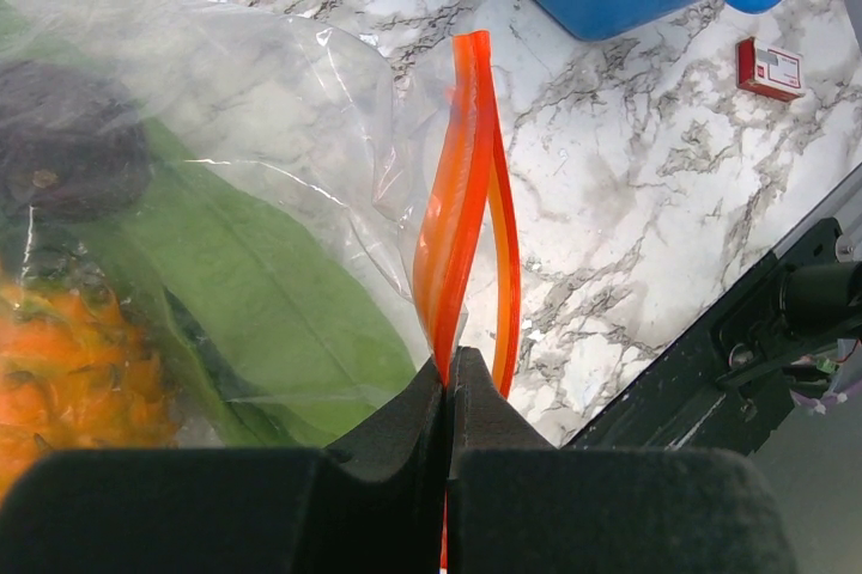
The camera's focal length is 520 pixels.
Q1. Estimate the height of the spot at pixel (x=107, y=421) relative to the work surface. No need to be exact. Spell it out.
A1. Two inches.

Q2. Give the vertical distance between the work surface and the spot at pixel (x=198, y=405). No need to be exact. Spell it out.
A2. Two inches.

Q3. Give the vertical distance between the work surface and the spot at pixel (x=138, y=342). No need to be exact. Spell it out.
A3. Two inches.

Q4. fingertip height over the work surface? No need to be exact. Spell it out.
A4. Six inches.

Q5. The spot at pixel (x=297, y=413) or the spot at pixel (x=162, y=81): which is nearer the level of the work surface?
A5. The spot at pixel (x=162, y=81).

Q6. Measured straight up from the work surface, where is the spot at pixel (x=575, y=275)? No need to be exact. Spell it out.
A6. Zero inches.

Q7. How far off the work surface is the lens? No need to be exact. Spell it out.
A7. Eleven inches.

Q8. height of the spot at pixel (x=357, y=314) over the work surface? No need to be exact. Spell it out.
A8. Two inches.

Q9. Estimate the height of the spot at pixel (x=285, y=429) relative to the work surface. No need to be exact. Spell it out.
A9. Two inches.

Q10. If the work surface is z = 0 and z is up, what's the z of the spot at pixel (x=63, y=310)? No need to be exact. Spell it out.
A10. Two inches.

